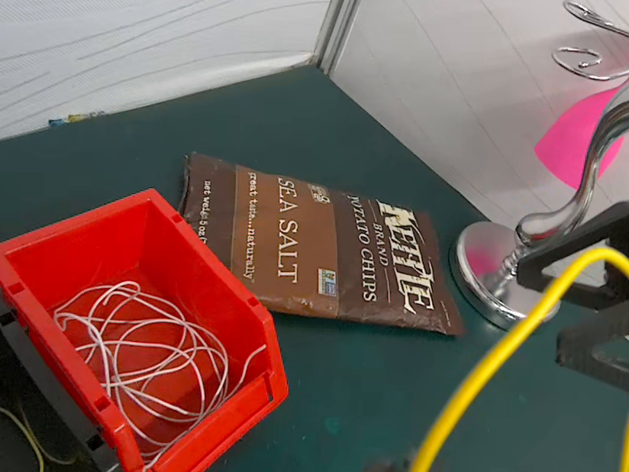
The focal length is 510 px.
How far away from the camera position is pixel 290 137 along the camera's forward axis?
66.3cm

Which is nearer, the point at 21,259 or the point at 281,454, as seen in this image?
the point at 21,259

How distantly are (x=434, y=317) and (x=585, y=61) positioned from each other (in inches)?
13.70

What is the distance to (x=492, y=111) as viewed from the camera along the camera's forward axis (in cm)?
67.8

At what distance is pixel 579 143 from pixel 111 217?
47.3 cm

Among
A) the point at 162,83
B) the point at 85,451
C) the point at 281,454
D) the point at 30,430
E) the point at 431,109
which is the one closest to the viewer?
the point at 85,451

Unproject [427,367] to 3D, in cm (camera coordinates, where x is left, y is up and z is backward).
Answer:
(-11.2, -11.9, -49.7)

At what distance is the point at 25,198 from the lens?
489 millimetres

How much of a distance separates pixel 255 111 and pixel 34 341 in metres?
0.402

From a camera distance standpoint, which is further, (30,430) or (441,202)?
(441,202)

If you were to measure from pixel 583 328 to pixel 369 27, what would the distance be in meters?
0.655

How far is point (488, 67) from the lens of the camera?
2.164ft

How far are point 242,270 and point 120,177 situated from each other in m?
0.158

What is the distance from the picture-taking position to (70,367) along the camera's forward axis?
0.324 m

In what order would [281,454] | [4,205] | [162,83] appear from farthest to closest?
1. [162,83]
2. [4,205]
3. [281,454]

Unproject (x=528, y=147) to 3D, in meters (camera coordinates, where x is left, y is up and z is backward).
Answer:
(-0.296, 0.114, -0.662)

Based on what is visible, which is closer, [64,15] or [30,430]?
[30,430]

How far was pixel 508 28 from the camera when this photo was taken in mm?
623

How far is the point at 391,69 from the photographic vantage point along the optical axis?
0.764m

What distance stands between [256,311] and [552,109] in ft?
1.539

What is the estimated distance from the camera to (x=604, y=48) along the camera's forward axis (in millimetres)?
552

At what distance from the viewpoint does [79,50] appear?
0.542m

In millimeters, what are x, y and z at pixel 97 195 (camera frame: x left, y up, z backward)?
(193, 38, -513)
